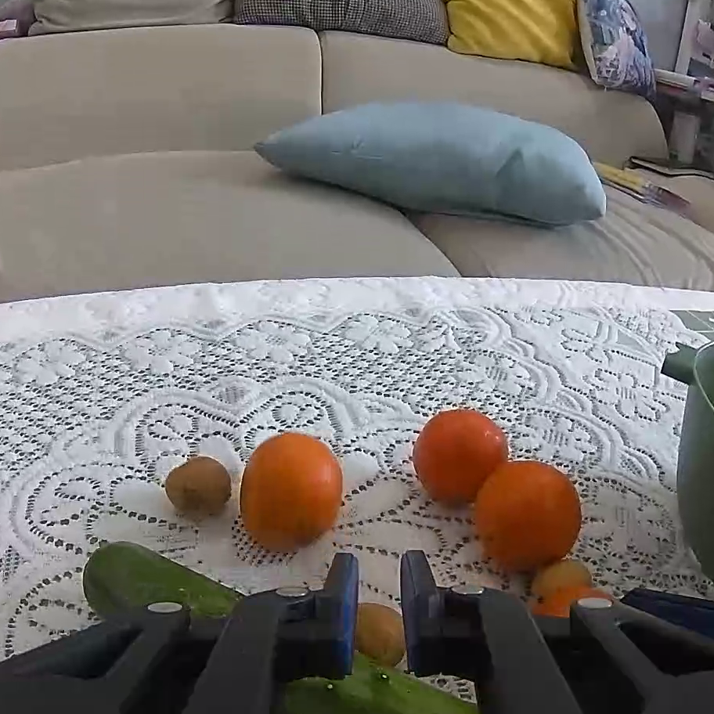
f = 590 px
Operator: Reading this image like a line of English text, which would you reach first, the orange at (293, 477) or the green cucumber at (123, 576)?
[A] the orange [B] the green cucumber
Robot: B
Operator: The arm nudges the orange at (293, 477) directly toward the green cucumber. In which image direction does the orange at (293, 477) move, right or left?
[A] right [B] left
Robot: B
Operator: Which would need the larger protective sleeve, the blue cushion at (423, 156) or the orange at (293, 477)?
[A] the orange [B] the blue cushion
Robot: B
